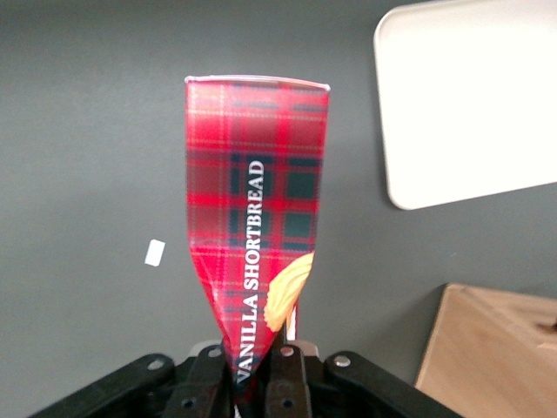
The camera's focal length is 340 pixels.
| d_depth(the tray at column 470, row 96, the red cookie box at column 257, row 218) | 364 millimeters |
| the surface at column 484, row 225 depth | 514 millimeters |
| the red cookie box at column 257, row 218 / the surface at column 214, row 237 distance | 14 millimeters |
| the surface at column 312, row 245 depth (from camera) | 103 millimeters |
